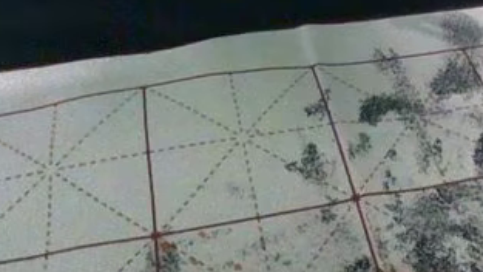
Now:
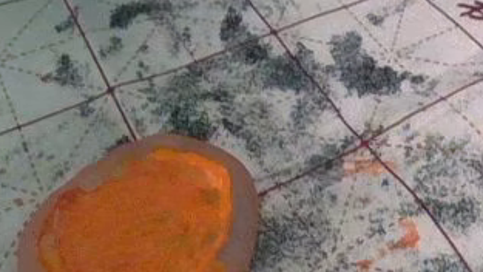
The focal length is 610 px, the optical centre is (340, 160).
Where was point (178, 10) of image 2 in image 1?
[430, 115]
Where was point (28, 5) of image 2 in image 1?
[280, 76]
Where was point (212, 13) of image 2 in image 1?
[466, 127]
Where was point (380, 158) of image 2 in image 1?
out of view
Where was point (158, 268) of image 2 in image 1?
out of view
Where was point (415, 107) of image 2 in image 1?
out of view
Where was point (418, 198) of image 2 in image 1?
out of view
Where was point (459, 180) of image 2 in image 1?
out of view
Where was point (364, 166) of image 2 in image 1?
out of view
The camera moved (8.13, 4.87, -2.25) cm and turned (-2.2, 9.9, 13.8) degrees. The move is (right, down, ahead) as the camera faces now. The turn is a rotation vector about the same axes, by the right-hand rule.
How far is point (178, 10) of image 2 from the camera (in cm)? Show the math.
In image 1: (430, 115)
Lens distortion: small
Corrected for the turn = (430, 115) rotated by (2.2, -9.9, -13.8) degrees = (309, 85)
Parallax in x = 309 - 178 = 131 px
Pixels from centre = 309 - 340 = -31 px
Depth = (focal length * move right - pixels from centre * move ahead) / parallax = (610 * 8.13 - (-31) * (-2.25)) / 131 = (4959.3 - 69.75) / 131 = 4889.55 / 131 = 37.3 cm
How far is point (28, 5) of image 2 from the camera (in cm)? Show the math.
In image 1: (280, 76)
Lens distortion: small
Corrected for the turn = (280, 76) rotated by (2.2, -9.9, -13.8) degrees = (149, 79)
Parallax in x = 149 - 28 = 121 px
Pixels from centre = 149 - 340 = -191 px
Depth = (focal length * move right - pixels from centre * move ahead) / parallax = (610 * 8.13 - (-191) * (-2.25)) / 121 = (4959.3 - 429.75) / 121 = 4529.55 / 121 = 37.4 cm
